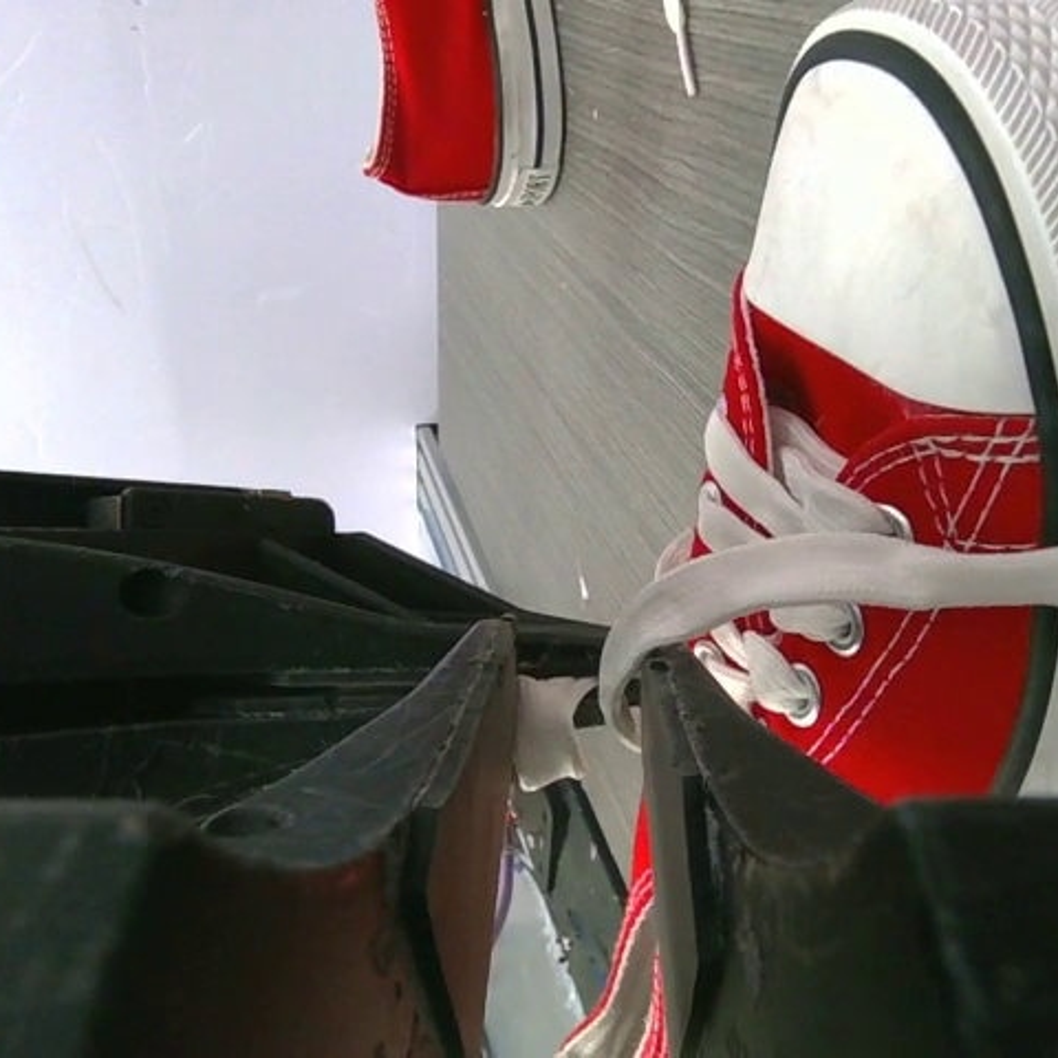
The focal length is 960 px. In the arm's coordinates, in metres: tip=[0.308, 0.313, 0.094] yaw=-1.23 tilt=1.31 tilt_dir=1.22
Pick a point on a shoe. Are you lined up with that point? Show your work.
Shoe: pixel (468, 142)
Spot straight below the gripper: (758, 619)
Offset right in the image ≈ -0.235 m
Offset up in the image ≈ 0.113 m
Image right, in the arm's axes = (cos(yaw), sin(yaw)) = (cos(-1.23), sin(-1.23)) = (0.334, -0.942)
Image up, in the arm's axes = (-sin(yaw), cos(yaw)) = (0.942, 0.334)
Move = offset right × image right + offset up × image up = -0.235 × (0.334, -0.942) + 0.113 × (0.942, 0.334) = (0.028, 0.259) m
Goal = tip + move = (0.308, 0.313) + (0.028, 0.259) = (0.336, 0.572) m
Distance to move = √(0.028² + 0.259²) = 0.261 m
Lined up (within 0.02 m)? 0.261 ≥ 0.02, so no
